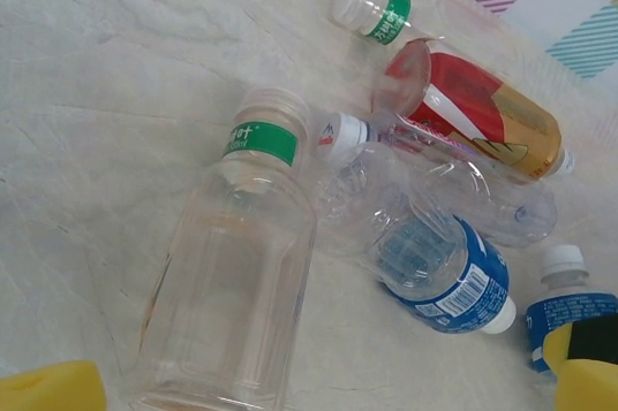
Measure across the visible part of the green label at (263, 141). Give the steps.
Physical span ≈ 3.3 cm
Edge pixels: (230, 136), (295, 146)
Span in the image = sqrt((295 - 230)^2 + (146 - 136)^2) = 66 px
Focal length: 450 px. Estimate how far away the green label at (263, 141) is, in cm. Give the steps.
Distance from the camera = focal length * physical span / span in the image = 450 * 3.3 / 66 = 22.5 cm
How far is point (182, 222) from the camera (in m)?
0.189
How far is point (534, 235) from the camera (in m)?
0.324
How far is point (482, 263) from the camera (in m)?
0.246
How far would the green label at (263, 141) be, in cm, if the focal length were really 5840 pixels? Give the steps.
Distance from the camera = focal length * physical span / span in the image = 5840 * 3.3 / 66 = 292.0 cm
